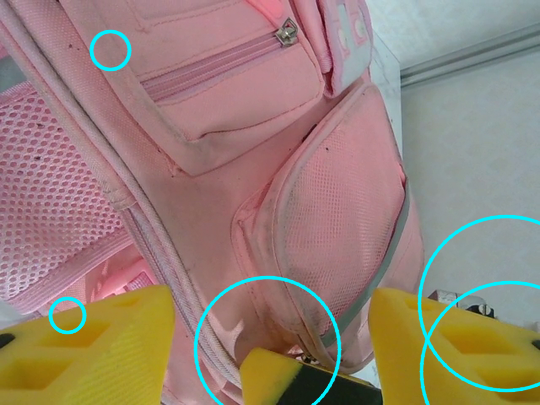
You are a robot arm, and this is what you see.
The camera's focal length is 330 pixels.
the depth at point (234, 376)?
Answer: Approximately 6.1 in.
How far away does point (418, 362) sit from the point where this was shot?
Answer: Approximately 2.6 in.
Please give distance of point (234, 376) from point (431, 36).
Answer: Approximately 25.9 in.
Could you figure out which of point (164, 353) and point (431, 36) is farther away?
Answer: Point (431, 36).
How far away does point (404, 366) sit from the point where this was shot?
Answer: Approximately 2.8 in.
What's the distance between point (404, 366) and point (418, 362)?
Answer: Approximately 0.3 in.
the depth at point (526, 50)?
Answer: Approximately 22.4 in.
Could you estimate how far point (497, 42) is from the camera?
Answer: Approximately 23.1 in.
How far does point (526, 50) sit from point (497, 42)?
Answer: Approximately 1.9 in.
